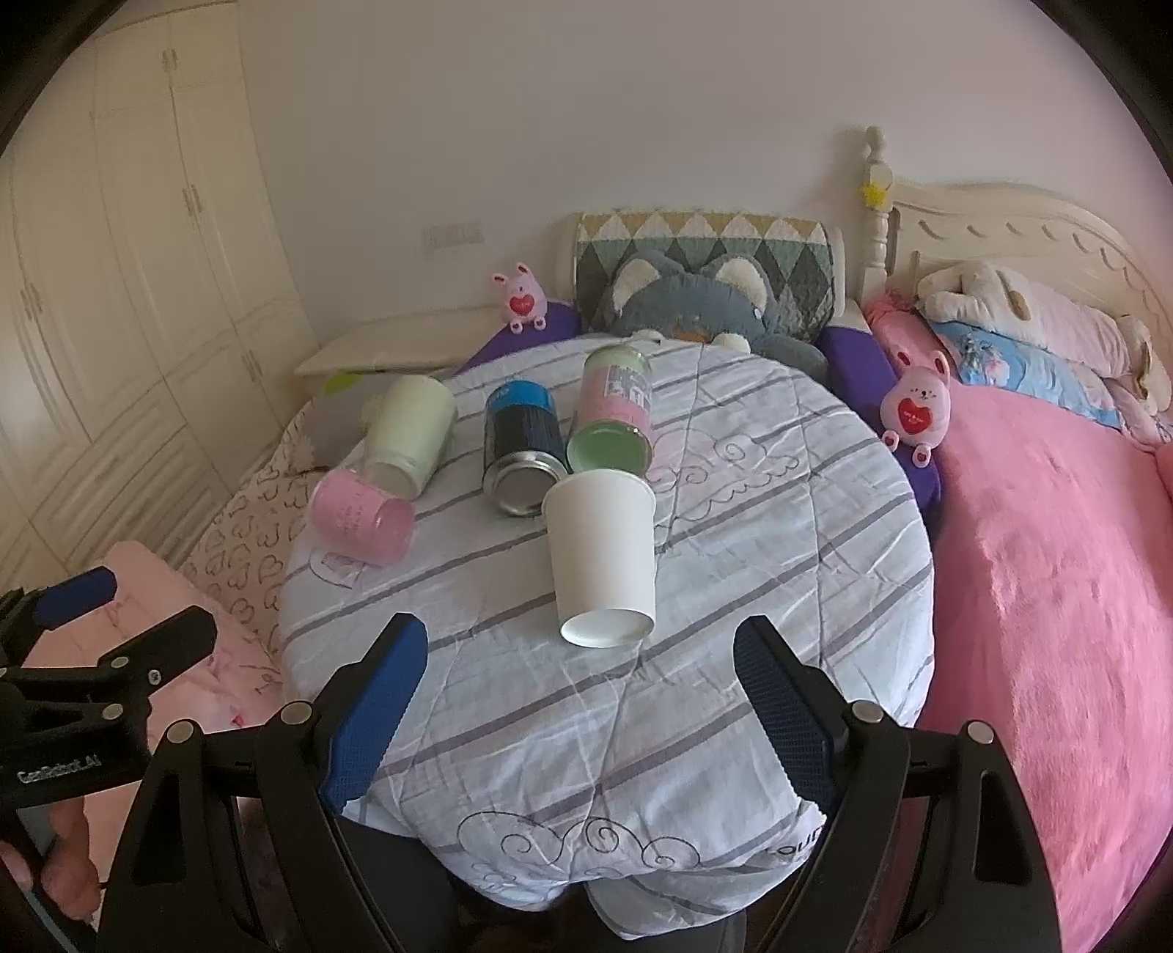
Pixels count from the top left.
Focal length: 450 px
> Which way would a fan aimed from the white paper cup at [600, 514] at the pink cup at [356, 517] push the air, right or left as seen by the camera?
Left.
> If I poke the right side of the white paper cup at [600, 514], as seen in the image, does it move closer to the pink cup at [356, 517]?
Yes.
